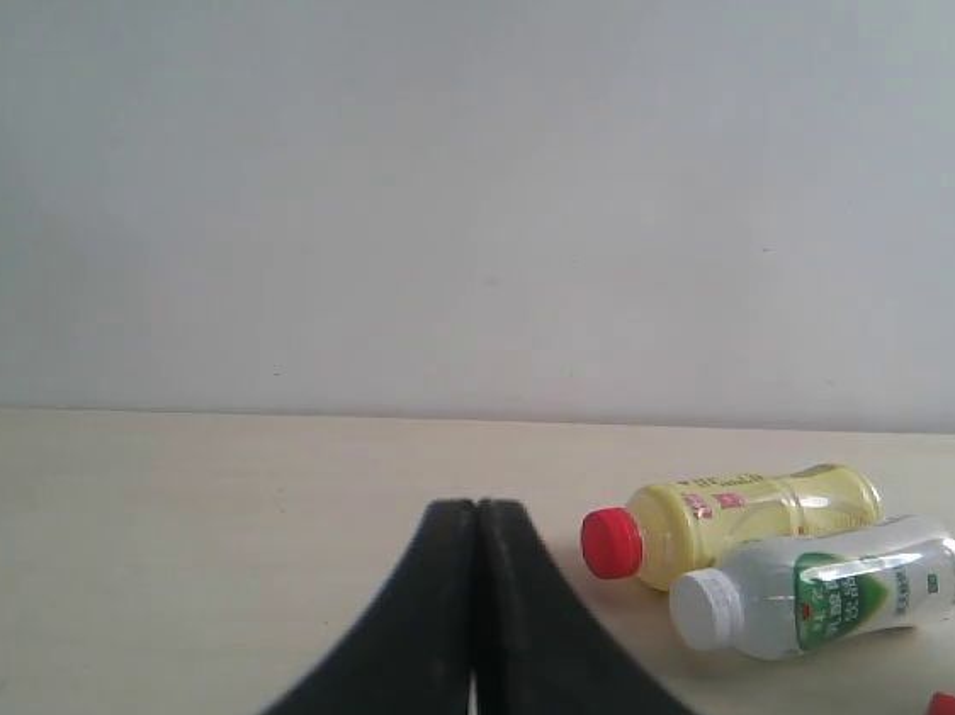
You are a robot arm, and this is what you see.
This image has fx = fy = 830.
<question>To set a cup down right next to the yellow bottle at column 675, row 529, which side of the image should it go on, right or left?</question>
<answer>right</answer>
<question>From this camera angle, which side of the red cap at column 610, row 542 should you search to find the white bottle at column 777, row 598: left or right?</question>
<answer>right</answer>
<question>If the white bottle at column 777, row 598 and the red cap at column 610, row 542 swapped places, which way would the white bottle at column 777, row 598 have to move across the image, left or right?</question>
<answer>left</answer>
